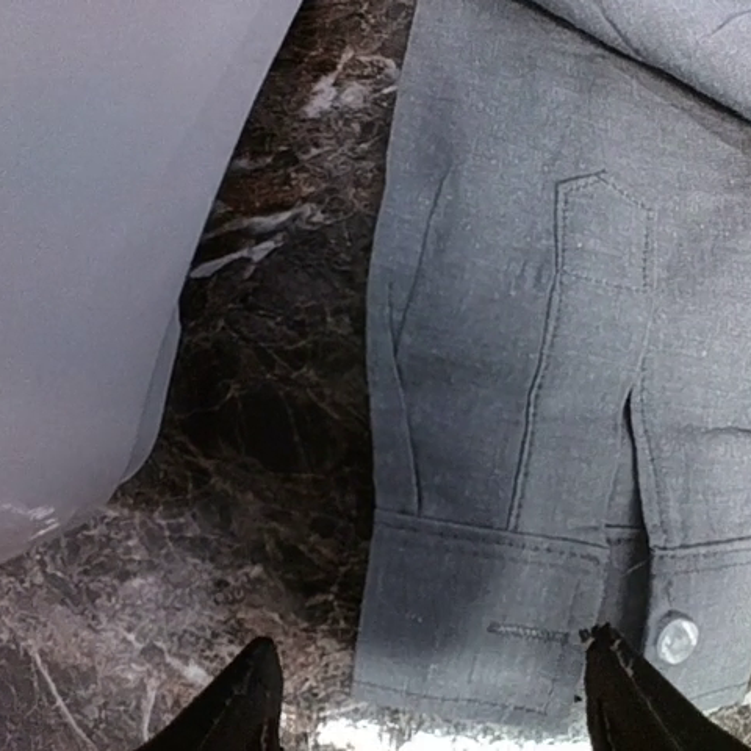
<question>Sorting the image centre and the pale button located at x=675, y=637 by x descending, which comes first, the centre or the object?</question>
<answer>the object</answer>
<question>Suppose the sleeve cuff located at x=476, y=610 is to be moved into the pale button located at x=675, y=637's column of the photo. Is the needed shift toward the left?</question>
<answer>no</answer>
